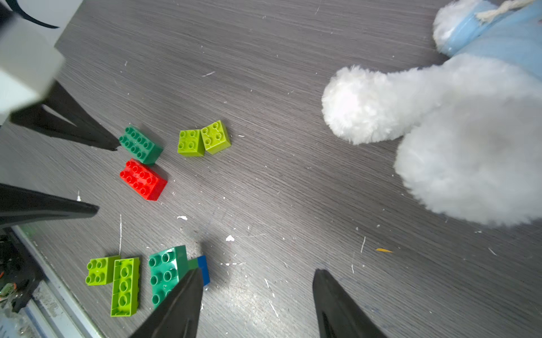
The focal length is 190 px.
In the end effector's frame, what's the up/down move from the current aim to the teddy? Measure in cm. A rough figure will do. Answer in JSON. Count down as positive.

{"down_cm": -7}

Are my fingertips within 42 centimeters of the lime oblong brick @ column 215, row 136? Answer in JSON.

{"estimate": true}

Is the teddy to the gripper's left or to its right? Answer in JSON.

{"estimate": "right"}

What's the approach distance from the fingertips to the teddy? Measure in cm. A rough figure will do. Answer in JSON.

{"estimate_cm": 4}

